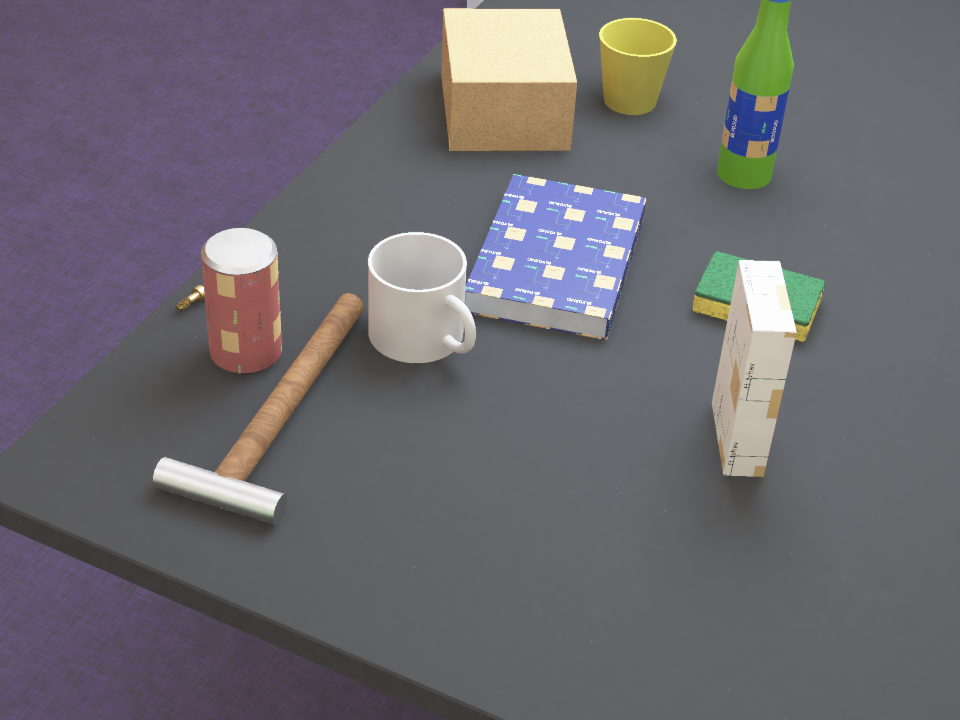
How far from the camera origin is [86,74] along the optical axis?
3088mm

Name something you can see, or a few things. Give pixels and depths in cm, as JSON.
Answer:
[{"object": "cup", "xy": [634, 63], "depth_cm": 173.8}, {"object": "box", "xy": [507, 80], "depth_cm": 167.0}]

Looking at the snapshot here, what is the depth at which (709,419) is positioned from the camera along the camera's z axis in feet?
4.624

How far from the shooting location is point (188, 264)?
264.2 cm

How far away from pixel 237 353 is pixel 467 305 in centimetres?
23.3

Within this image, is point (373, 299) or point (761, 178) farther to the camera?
point (761, 178)

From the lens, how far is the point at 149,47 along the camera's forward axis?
317.8cm

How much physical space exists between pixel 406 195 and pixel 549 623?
1.931 feet

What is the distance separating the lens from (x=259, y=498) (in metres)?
1.276

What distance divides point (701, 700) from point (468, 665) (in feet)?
0.580

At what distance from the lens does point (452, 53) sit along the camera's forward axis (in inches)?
67.26

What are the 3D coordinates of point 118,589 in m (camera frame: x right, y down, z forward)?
(-0.484, 0.307, 2.100)

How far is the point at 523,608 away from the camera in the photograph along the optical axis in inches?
48.55

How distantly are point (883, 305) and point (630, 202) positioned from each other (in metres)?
0.275

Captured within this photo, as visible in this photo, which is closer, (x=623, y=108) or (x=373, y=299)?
(x=373, y=299)

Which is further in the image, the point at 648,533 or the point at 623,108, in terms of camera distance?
the point at 623,108

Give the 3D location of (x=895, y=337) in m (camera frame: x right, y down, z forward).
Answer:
(0.400, -0.022, 1.510)

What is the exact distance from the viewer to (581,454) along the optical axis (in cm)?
136.8
